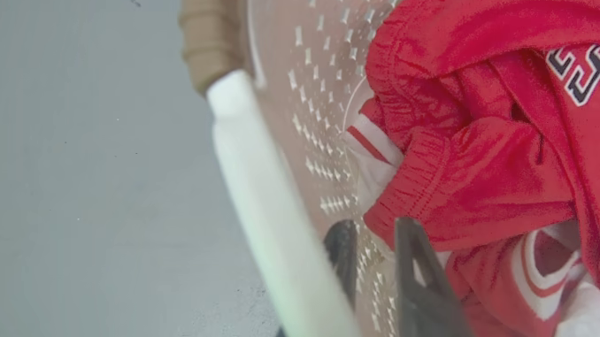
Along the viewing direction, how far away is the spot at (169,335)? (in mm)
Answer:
420 mm.
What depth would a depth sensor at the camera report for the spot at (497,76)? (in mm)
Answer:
167 mm.
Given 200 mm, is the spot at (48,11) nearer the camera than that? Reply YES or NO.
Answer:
NO.
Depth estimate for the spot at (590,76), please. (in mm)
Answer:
149 mm.
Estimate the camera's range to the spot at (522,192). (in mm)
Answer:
157 mm.
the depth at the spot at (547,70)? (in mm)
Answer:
162 mm.
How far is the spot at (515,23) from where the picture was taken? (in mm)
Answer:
160 mm.
